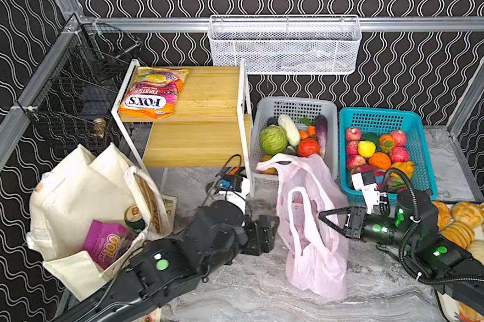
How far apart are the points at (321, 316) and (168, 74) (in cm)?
69.8
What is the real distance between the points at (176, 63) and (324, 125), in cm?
51.8
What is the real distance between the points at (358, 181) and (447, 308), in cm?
41.9
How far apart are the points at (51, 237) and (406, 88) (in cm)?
108.2
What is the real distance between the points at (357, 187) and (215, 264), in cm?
33.7
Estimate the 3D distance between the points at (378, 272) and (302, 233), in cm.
38.9
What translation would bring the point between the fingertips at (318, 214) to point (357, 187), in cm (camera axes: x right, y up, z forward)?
7.9, 6.0, -2.5
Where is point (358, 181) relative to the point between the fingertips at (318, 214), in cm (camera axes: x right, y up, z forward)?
7.9, 7.2, -2.7
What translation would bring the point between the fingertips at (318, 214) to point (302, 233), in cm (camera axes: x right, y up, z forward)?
-4.4, -1.8, -11.3
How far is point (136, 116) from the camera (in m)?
0.779
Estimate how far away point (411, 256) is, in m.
0.606
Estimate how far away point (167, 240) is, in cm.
52.8
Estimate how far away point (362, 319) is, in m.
0.824
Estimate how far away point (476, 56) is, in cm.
104.7
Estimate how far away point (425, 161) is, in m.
1.005
